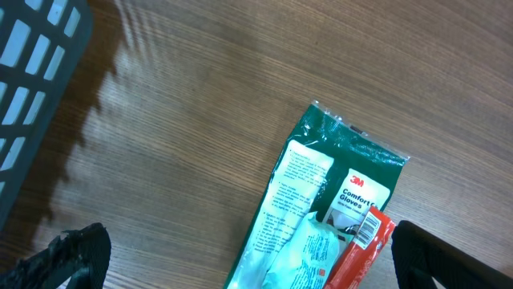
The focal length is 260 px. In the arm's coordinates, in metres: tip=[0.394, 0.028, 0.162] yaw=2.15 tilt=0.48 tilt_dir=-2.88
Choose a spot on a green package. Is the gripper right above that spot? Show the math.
Green package: at (335, 173)
Going straight down, the gripper lands at: (228, 177)
Offset right in the image ≈ 0.110 m
Offset up in the image ≈ 0.005 m
Image right, in the arm's axes = (cos(yaw), sin(yaw)) = (cos(2.15), sin(2.15)) = (-0.547, 0.837)
Image up, in the arm's axes = (-sin(yaw), cos(yaw)) = (-0.837, -0.547)
Move = offset right × image right + offset up × image up = 0.110 × (-0.547, 0.837) + 0.005 × (-0.837, -0.547) = (-0.064, 0.089) m
Goal = tip + move = (0.394, 0.028) + (-0.064, 0.089) = (0.330, 0.117) m
Distance to move = √((-0.064)² + 0.089²) = 0.110 m
Lined up (within 0.02 m)? 0.110 ≥ 0.02, so no
